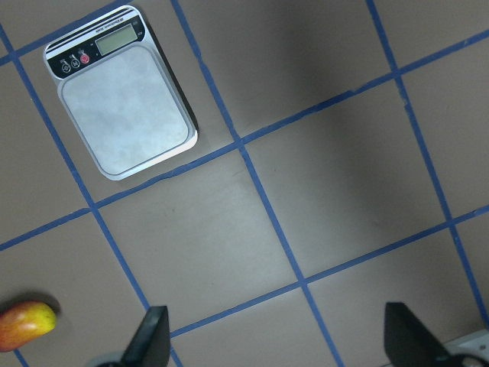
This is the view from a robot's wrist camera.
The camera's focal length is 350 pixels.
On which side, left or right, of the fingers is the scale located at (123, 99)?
left

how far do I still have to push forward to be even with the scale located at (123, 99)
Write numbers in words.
thirty-three centimetres

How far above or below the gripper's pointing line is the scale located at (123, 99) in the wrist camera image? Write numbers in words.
fourteen centimetres up

